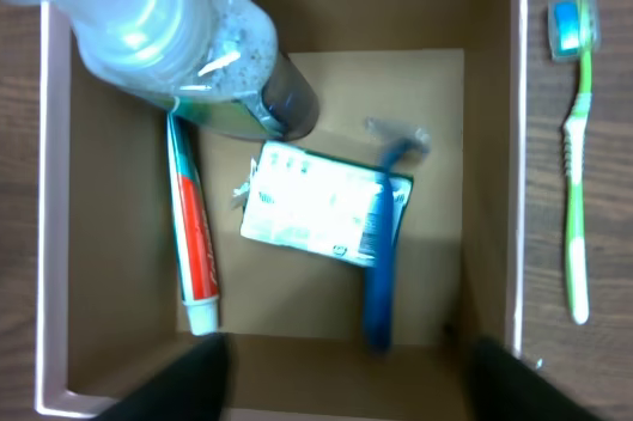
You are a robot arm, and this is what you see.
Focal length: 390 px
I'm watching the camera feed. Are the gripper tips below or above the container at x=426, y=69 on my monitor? below
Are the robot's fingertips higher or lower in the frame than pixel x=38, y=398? higher
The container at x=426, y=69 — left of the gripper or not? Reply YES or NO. NO
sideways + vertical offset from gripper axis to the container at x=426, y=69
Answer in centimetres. 5.1 centimetres to the right, 5.3 centimetres up
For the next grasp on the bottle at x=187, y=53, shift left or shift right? left
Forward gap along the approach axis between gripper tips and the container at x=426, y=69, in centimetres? 18.2 centimetres
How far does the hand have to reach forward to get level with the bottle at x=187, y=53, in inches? 2.7 inches
